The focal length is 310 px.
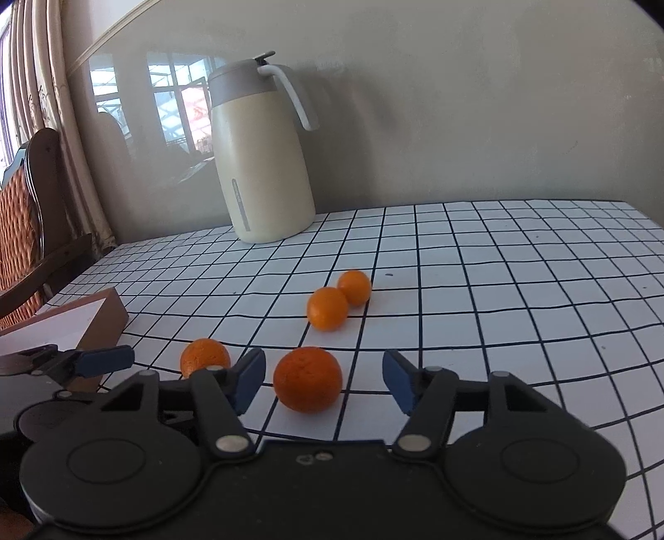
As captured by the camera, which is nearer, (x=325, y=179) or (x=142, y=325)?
(x=142, y=325)

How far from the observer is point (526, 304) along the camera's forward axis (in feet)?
0.74

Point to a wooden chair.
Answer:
[33, 211]

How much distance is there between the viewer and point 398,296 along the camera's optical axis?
27.9cm

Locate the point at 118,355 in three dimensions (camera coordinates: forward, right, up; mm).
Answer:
(174, -143, -50)

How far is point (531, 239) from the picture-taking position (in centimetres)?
31.4

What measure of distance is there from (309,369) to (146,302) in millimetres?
309

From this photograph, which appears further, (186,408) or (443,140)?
(443,140)

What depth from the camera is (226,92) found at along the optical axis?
0.35 meters

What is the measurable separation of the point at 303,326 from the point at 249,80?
33.3 cm

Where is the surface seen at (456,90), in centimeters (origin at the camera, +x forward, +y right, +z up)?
(39.0, 20.6, 30.3)

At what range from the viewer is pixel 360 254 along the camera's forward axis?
0.37m

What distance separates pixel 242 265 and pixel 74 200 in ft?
2.12

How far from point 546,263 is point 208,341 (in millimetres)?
329

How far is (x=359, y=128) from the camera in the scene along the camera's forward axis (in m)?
0.46

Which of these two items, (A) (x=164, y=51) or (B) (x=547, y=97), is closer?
(B) (x=547, y=97)

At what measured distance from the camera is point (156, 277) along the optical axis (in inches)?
17.30

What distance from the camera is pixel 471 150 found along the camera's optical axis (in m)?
0.43
